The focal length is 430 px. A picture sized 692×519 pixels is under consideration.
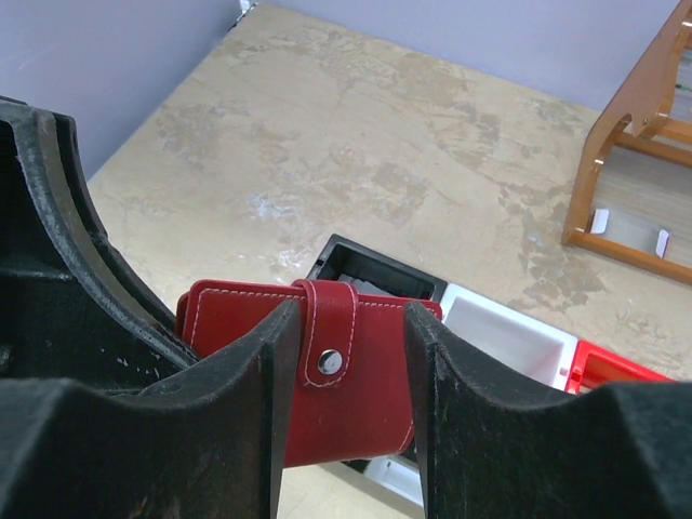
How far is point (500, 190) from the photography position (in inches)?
20.82

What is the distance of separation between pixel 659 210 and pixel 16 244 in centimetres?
61.8

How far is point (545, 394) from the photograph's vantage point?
0.07 m

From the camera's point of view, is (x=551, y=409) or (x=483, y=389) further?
(x=483, y=389)

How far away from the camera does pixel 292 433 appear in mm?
162

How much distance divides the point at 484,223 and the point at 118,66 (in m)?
0.51

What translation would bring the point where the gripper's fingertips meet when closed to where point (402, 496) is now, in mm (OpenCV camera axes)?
(43, 180, 206)

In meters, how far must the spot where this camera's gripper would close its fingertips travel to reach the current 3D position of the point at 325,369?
0.03

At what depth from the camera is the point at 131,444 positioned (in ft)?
0.14

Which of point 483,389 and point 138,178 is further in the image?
point 138,178

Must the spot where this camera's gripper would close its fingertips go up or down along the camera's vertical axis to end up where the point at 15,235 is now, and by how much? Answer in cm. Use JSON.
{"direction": "up", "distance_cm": 2.3}

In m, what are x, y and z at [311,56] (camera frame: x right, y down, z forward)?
(-0.062, -0.314, 0.636)

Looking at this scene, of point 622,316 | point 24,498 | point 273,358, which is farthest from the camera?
point 622,316

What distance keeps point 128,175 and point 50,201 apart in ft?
1.67

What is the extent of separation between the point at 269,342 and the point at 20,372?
0.227 feet

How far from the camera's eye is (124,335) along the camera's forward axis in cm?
12.0

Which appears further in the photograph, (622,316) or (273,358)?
(622,316)

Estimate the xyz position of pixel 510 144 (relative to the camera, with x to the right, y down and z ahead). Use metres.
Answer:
(0.209, -0.161, 0.561)

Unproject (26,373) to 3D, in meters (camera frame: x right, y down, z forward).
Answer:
(-0.087, 0.029, 0.112)

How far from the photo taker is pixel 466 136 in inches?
22.30

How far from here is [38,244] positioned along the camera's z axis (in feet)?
0.34

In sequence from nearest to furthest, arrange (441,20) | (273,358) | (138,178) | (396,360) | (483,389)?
(483,389) < (273,358) < (396,360) < (138,178) < (441,20)

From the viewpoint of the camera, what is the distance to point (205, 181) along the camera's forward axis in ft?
1.76

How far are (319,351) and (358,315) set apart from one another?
0.067 feet

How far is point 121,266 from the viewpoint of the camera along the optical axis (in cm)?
13.4

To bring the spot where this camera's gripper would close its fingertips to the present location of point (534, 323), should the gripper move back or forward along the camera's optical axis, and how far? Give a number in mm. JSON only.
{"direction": "forward", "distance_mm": 223}

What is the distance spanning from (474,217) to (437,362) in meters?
0.45
